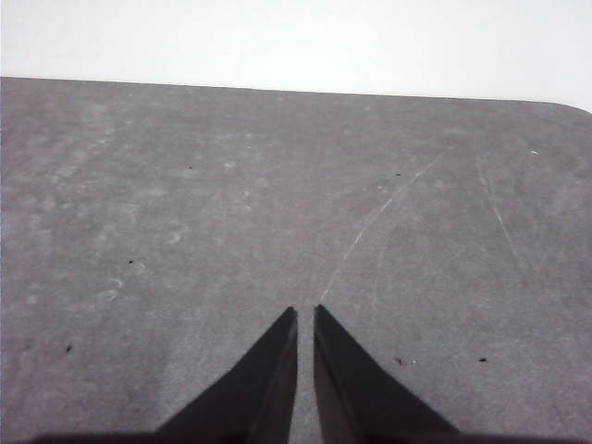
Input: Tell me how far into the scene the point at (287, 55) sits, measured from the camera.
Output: 67.2 cm
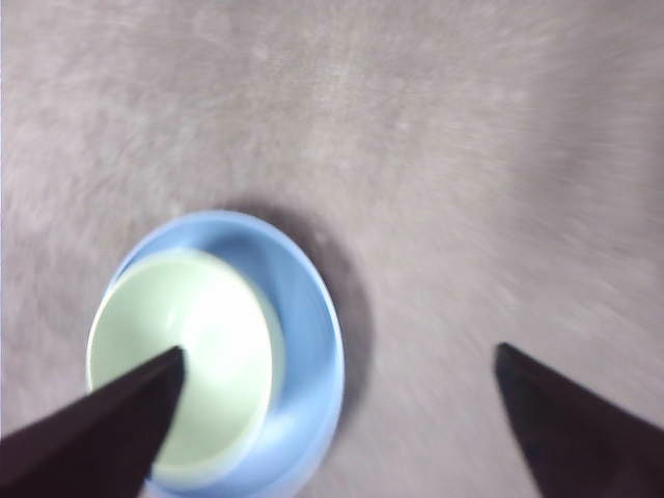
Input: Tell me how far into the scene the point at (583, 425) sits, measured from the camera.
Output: 8.4 cm
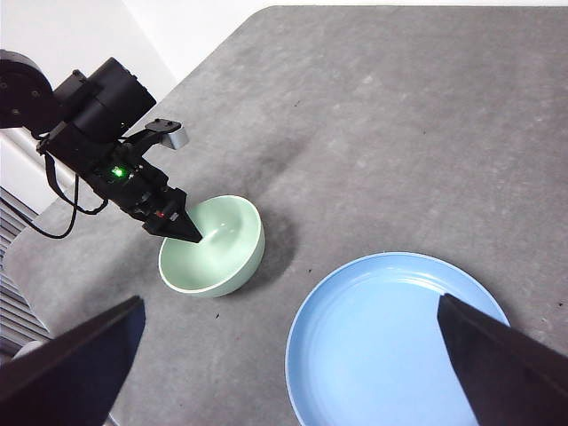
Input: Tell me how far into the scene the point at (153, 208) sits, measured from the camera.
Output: 45.3 cm
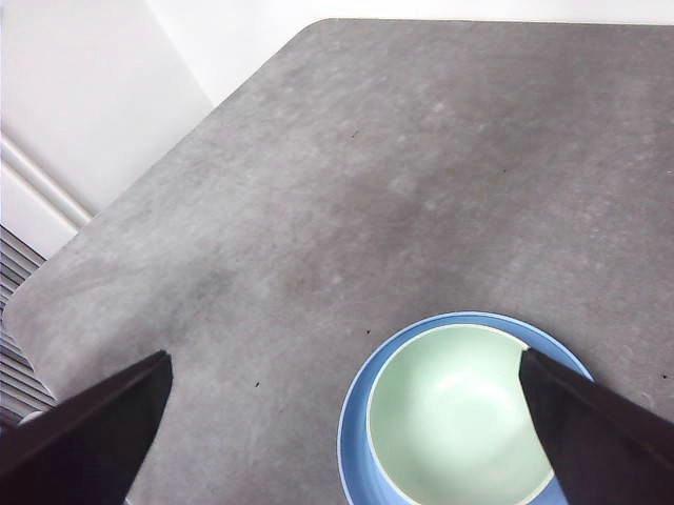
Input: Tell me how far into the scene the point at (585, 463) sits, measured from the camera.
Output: 9.4 cm
